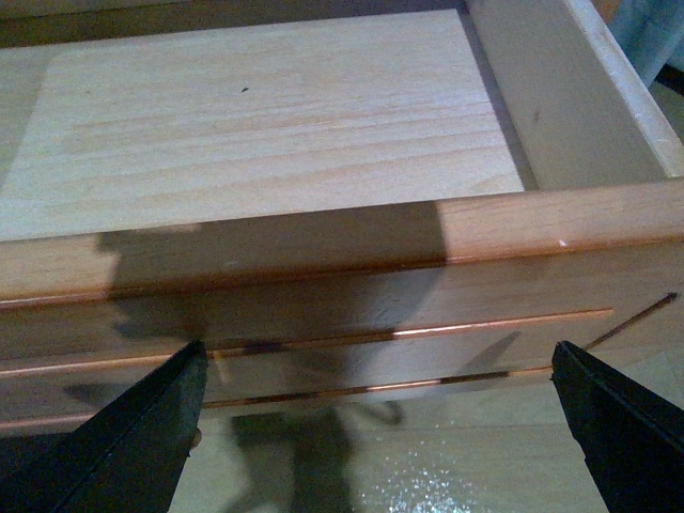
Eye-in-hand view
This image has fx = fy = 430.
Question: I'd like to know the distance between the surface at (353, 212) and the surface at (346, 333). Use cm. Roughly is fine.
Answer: ~4 centimetres

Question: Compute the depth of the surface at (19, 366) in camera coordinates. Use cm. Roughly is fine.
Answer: ~10 centimetres

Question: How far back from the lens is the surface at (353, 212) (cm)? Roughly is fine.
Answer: ~8 centimetres

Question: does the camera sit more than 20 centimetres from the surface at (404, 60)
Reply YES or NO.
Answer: YES

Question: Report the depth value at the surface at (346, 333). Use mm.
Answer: ~107 millimetres

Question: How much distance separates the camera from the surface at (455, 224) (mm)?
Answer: ~80 millimetres

